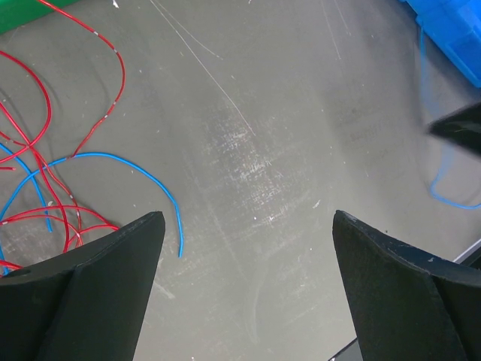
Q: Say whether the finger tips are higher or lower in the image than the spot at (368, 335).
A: Higher.
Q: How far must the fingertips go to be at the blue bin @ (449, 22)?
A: About 301 millimetres.
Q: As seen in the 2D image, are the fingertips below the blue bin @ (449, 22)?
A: Yes.
